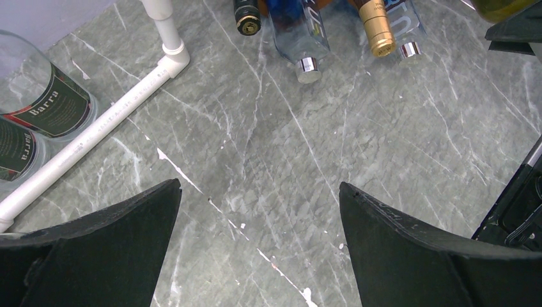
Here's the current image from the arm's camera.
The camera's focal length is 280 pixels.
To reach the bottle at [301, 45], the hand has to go right.
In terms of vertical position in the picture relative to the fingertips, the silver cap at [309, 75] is further up.
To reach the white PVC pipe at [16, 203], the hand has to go left.
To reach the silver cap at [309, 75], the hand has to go right.
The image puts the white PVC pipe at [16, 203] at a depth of 37 cm.
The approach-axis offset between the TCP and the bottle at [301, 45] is 27 cm.
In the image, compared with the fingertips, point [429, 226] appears lower.
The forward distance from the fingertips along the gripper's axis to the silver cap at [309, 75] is 25 cm.
